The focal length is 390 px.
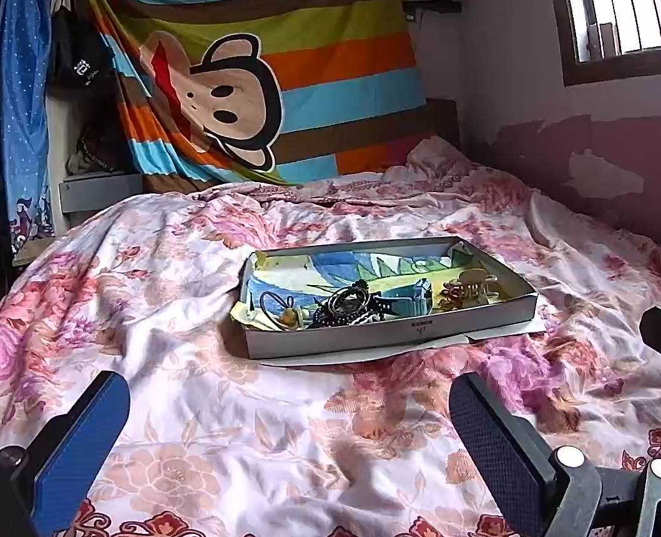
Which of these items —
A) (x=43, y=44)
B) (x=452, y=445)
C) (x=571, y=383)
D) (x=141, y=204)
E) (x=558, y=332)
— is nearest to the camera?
(x=452, y=445)

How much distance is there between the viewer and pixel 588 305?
40.9cm

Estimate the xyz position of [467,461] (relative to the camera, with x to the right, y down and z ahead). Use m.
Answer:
(0.099, 0.135, 0.235)

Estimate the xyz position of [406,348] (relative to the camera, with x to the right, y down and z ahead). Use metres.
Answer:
(0.080, 0.084, 0.395)

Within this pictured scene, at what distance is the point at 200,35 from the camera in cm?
143.4

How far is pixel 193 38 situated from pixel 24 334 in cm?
158.2

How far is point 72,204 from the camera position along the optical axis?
51.57 inches

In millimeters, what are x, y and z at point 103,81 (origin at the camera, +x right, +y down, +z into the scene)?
(-881, -754, 1202)

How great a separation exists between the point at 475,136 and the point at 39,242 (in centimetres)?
208.1

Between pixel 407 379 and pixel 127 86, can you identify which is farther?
pixel 127 86

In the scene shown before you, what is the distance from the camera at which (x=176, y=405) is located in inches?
11.01

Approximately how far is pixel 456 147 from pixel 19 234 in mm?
2061

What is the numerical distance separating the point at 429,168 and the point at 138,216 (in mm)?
1296

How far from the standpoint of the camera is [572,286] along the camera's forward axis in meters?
0.555

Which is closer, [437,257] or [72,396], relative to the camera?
[72,396]

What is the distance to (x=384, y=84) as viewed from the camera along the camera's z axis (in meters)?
1.745

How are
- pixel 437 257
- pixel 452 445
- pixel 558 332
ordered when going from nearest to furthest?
pixel 452 445 → pixel 558 332 → pixel 437 257

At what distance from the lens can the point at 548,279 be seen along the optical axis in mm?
528

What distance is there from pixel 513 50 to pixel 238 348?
1.743 meters

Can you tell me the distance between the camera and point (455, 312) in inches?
15.69

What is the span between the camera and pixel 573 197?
1196mm

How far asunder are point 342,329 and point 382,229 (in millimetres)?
577

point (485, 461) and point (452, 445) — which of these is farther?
point (452, 445)
